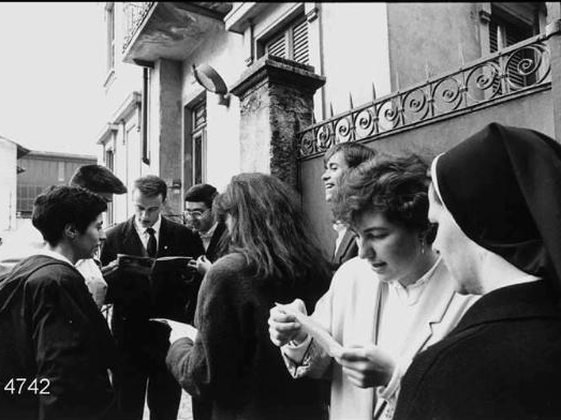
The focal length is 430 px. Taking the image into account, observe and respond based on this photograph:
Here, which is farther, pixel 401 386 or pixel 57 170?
pixel 57 170

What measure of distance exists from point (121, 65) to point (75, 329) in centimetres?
1273

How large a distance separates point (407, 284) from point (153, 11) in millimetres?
9028

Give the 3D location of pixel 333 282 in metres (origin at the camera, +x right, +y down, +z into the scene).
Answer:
(0.23, 0.32, 1.88)

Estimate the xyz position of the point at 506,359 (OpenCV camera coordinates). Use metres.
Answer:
(0.47, 0.31, 0.88)

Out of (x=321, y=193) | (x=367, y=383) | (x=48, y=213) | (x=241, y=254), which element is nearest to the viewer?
(x=367, y=383)

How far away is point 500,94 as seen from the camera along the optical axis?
284cm

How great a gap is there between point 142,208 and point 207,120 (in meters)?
5.51

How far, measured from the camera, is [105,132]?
45.8ft

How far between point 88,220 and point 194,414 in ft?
4.81

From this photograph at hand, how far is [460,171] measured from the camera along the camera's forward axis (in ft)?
3.59

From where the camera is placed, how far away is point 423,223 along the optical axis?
5.56 feet

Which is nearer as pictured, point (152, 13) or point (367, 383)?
point (367, 383)

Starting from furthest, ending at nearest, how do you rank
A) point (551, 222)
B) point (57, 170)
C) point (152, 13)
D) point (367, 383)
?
point (57, 170), point (152, 13), point (367, 383), point (551, 222)

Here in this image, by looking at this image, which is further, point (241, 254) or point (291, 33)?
point (291, 33)

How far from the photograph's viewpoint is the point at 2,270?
2.43 metres

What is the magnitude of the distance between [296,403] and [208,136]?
7519 mm

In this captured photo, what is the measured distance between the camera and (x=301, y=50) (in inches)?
278

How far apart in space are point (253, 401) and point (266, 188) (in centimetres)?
92

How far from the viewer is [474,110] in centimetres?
298

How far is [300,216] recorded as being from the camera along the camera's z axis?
2016mm

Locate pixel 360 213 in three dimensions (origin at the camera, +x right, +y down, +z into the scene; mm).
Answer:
(325, 15, 1727)

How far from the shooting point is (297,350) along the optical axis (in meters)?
1.69
